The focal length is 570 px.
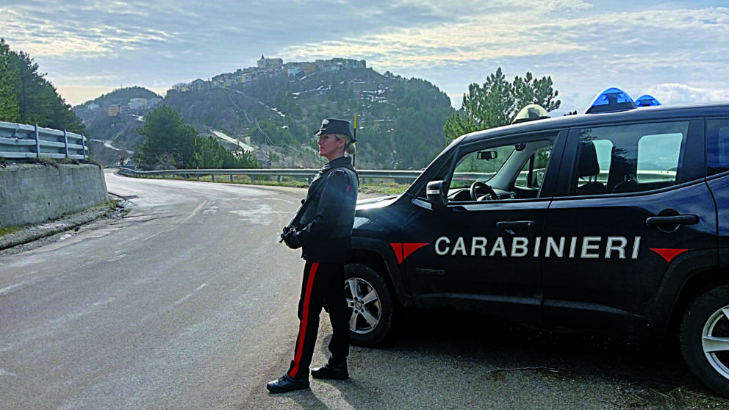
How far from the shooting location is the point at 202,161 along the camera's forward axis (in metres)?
57.8

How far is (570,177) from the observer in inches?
162

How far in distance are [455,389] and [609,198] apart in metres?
1.70

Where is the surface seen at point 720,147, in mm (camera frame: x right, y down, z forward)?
(2271, -368, 3625)

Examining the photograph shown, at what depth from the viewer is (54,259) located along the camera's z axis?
975 cm

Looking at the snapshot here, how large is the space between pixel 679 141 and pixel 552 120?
35.4 inches

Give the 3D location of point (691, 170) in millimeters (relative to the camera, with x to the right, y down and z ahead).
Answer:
(2120, -221, 3681)

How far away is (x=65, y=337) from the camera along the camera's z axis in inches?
212

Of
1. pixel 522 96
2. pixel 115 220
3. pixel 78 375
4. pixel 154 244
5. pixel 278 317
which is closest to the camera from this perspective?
pixel 78 375

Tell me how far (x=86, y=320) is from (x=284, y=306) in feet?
6.69

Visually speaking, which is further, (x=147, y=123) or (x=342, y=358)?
(x=147, y=123)

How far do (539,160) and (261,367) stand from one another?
2.82m

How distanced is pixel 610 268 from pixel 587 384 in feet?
2.82

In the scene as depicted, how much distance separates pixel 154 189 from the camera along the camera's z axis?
29.3m

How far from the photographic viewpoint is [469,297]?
441 cm

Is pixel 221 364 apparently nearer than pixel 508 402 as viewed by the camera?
No

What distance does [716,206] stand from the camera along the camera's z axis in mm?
3485

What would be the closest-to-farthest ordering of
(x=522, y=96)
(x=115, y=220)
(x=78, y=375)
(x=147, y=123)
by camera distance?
1. (x=78, y=375)
2. (x=115, y=220)
3. (x=522, y=96)
4. (x=147, y=123)

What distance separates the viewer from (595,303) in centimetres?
388

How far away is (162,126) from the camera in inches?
2625

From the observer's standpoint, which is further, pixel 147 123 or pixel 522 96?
pixel 147 123

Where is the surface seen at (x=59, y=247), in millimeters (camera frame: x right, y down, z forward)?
(-5889, 815, 11063)

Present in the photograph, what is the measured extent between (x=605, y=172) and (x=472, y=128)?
31.7 m
